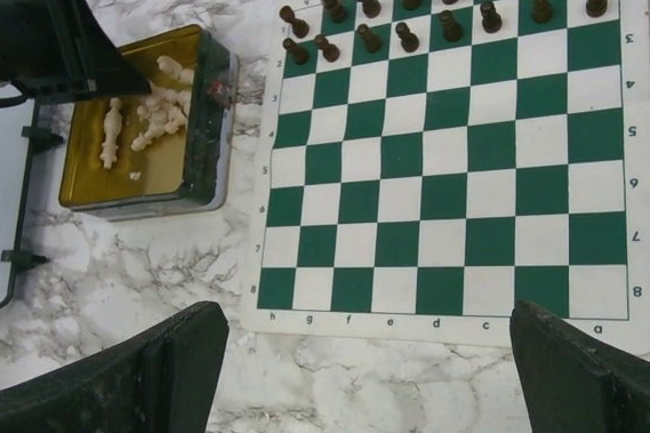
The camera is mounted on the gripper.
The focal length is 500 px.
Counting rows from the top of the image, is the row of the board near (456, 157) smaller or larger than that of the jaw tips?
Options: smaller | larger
smaller
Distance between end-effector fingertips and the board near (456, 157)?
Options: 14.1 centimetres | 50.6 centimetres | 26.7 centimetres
26.7 centimetres
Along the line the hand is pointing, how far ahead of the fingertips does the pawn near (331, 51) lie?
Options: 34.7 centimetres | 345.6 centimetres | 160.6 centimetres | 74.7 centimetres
34.7 centimetres
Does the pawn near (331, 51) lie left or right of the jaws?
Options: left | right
left
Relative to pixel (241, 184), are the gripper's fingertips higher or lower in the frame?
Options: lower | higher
lower
